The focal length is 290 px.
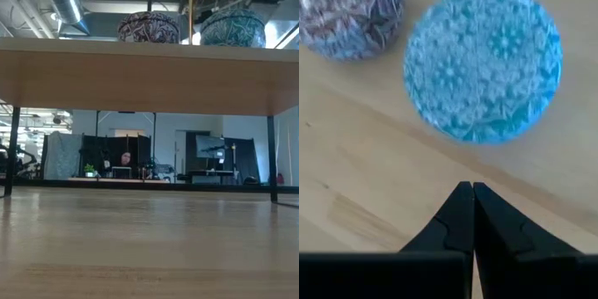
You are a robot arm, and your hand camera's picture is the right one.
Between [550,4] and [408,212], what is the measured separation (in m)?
0.26

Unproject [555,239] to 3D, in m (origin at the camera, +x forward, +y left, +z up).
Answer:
(0.065, -0.024, -0.020)

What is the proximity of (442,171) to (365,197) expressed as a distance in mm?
93

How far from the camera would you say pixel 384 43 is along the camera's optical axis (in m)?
0.15

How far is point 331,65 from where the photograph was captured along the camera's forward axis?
0.33 meters

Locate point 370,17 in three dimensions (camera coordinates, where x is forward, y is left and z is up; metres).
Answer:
(0.124, 0.035, 0.058)

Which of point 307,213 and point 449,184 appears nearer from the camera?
point 449,184

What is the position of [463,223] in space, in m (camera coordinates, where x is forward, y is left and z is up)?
(0.072, -0.004, -0.018)

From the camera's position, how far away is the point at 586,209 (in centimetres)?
27.3

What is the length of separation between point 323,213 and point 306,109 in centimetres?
12.3

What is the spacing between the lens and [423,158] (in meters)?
0.30

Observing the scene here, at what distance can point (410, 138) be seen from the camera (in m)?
0.31

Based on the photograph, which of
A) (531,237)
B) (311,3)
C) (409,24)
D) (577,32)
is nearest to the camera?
(531,237)

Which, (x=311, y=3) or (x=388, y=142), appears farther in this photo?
(x=388, y=142)

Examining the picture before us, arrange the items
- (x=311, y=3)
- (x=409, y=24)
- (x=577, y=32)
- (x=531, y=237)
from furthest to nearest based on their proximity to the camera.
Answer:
(x=409, y=24), (x=577, y=32), (x=311, y=3), (x=531, y=237)

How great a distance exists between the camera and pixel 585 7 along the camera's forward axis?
0.911ft

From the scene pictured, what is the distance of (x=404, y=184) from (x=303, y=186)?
124mm

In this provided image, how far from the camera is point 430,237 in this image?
6.4 cm

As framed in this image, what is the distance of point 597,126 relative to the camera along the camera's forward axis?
0.897ft

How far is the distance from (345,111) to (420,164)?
10.7 centimetres

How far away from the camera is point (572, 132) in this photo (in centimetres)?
27.8

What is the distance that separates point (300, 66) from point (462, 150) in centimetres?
22.0

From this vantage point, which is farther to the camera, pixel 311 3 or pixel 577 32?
pixel 577 32
